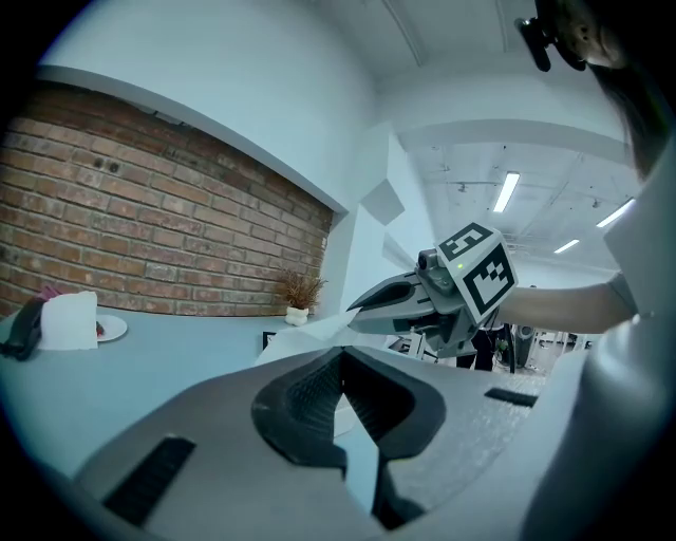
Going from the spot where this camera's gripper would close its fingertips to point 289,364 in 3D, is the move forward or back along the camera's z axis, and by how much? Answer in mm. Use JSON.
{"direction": "back", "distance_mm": 34}

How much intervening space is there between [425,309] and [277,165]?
2.420 feet

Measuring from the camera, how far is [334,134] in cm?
75.6

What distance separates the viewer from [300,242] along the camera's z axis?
0.855 meters

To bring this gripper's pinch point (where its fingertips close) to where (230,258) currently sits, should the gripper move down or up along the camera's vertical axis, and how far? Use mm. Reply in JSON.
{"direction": "up", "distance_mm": 98}

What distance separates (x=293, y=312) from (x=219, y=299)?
319mm

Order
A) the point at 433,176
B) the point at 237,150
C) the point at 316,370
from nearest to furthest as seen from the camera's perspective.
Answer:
the point at 316,370
the point at 237,150
the point at 433,176

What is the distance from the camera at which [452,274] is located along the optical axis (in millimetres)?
124

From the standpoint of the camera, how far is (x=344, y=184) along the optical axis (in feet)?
2.896

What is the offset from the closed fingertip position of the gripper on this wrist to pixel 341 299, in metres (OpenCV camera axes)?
(0.006, 0.118, 0.779)

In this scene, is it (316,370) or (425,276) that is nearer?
(316,370)

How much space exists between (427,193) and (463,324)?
3540 mm

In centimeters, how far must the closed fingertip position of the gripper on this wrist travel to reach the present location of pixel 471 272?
11.8

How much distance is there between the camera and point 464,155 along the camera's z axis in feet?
5.637

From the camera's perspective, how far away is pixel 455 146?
64.04 inches

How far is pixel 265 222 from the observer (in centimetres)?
68.2

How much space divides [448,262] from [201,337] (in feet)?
1.977

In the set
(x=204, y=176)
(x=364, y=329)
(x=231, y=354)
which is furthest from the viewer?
(x=204, y=176)

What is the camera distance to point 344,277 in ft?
2.956

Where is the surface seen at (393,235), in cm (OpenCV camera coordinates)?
(53.8, -34.1, 151.8)

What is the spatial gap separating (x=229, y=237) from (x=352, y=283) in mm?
685

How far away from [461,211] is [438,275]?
419.8 cm

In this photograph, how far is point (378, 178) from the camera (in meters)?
0.848

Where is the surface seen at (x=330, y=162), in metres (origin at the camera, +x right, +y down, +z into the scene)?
(-0.049, -0.578, 0.764)

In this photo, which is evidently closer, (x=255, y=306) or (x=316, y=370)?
(x=316, y=370)

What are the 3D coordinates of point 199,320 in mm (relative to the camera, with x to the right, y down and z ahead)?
(-509, 187, 455)

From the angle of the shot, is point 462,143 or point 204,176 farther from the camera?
point 462,143
